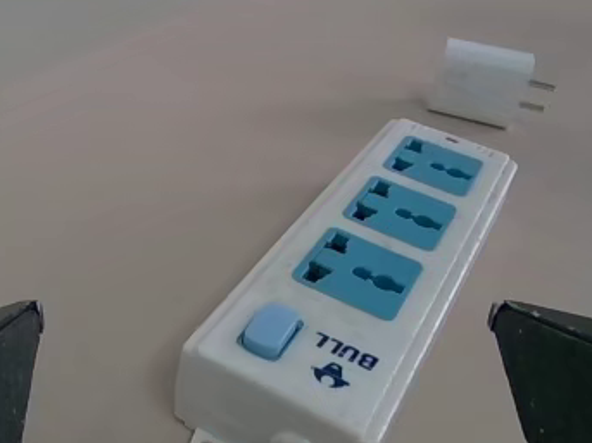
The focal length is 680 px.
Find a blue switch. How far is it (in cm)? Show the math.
Pixel: (273, 326)
Opposite edges: (252, 316), (289, 344)
Size in the image = √((289 − 252)² + (344 − 316)²) = 46 px
Actual size ≈ 1.2 cm
Depth = focal length × actual size ÷ size in the image = 680 × 1.2 ÷ 46 = 17.7 cm
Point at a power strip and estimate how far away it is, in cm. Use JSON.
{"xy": [299, 368], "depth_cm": 17.2}
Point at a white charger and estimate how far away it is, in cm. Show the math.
Pixel: (484, 80)
Opposite edges: (483, 123), (500, 47)
Size in the image = √((500 − 483)² + (123 − 47)²) = 78 px
Actual size ≈ 4.0 cm
Depth = focal length × actual size ÷ size in the image = 680 × 4.0 ÷ 78 = 34.9 cm
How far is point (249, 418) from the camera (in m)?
0.17
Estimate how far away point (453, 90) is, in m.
0.35
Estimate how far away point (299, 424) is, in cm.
16.5
